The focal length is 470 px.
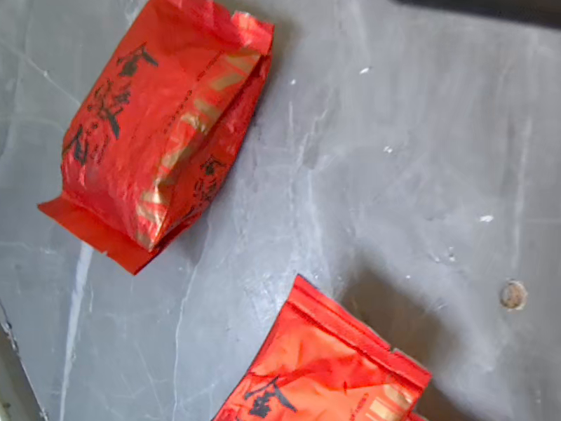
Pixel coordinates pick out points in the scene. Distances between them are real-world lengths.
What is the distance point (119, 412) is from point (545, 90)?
212 mm

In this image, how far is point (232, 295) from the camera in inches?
8.25

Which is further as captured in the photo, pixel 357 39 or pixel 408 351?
pixel 357 39

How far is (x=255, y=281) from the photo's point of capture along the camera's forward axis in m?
0.206

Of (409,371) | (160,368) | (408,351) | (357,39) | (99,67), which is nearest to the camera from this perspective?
(409,371)

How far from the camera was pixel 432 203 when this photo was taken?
0.177 metres

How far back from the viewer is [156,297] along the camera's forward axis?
22.5 centimetres

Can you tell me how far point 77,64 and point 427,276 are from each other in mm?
184

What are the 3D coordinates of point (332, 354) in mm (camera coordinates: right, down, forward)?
(18, 45, 161)

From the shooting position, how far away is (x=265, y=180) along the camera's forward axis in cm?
21.0

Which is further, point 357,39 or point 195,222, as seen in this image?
point 195,222

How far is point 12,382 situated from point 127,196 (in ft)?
0.333

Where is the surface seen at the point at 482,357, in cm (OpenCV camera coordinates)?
(7.4, 5.2, 16.2)

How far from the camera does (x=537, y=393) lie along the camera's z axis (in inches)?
5.98

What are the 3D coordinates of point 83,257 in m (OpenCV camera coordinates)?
(-0.079, 0.020, 0.243)

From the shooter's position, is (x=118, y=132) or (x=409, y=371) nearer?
(x=409, y=371)

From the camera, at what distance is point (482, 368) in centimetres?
16.2

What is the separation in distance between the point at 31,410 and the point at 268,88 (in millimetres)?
162

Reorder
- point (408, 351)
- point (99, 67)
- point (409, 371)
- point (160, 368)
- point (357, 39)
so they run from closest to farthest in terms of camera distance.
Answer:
point (409, 371) → point (408, 351) → point (357, 39) → point (160, 368) → point (99, 67)

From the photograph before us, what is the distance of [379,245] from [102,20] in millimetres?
163

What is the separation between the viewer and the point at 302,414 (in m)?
0.162

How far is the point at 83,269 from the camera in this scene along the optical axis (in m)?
0.242

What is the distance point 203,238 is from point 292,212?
0.132 feet
